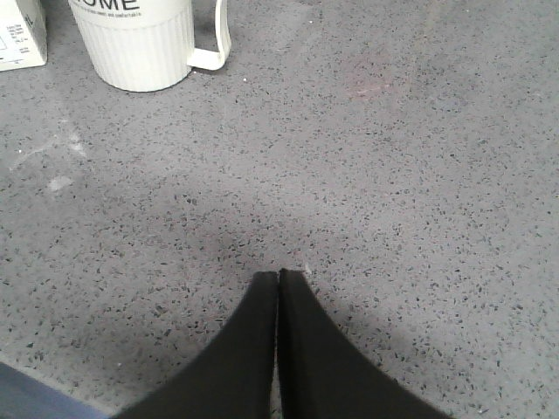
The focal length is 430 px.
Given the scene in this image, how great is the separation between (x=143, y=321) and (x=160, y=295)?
16 millimetres

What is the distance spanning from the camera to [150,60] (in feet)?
0.966

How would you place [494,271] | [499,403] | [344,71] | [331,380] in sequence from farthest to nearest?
[344,71], [494,271], [499,403], [331,380]

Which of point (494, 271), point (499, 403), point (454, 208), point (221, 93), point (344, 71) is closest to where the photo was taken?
point (499, 403)

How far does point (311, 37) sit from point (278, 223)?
7.32 inches

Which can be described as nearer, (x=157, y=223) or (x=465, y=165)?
(x=157, y=223)

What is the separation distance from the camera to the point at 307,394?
0.060m

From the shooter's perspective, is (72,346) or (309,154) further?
(309,154)

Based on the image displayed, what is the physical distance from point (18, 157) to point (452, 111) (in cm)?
30.6

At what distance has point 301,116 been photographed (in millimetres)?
316

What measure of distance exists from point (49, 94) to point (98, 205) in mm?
105

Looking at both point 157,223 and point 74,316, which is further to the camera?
point 157,223

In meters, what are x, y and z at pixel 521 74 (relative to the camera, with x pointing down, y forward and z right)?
(-0.104, 0.361, 0.204)

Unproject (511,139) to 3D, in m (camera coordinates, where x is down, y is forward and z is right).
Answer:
(-0.044, 0.318, 0.172)

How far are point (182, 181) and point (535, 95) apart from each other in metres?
0.287

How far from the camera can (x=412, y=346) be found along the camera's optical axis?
0.744 feet

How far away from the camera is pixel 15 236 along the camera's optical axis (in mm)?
246

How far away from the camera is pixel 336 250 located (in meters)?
0.256

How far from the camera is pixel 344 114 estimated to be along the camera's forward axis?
1.049 feet

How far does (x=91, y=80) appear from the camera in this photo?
0.318 meters

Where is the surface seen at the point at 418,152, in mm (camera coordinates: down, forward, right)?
(-33, 305, 100)

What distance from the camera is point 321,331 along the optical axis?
8.1 cm

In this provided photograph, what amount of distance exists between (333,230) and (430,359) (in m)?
0.087
